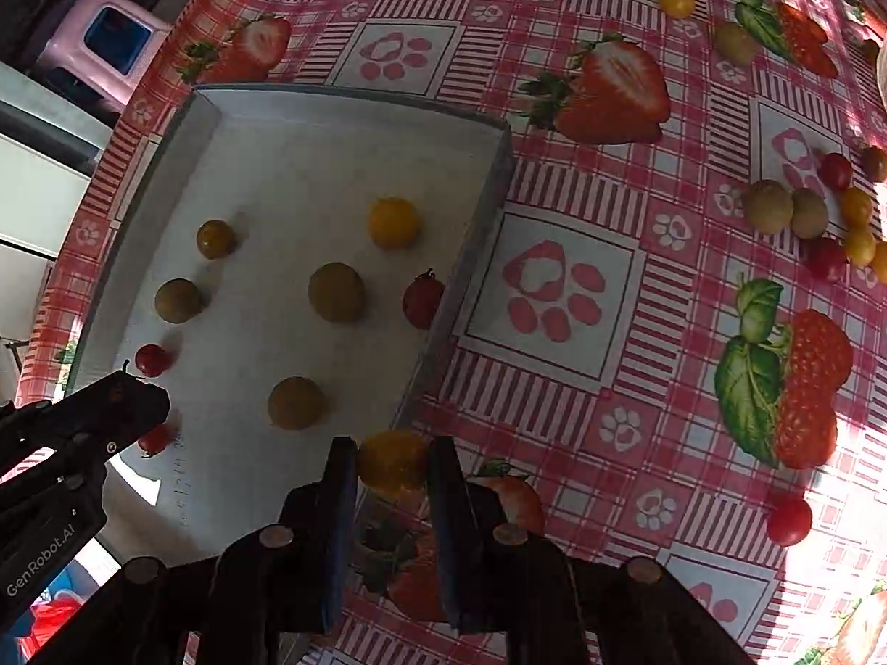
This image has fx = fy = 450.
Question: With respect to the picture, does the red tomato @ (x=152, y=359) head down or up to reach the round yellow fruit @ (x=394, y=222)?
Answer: Up.

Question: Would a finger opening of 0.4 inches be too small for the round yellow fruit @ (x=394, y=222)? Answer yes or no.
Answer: Yes.

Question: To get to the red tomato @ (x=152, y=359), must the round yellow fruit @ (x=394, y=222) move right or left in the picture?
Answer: Left.

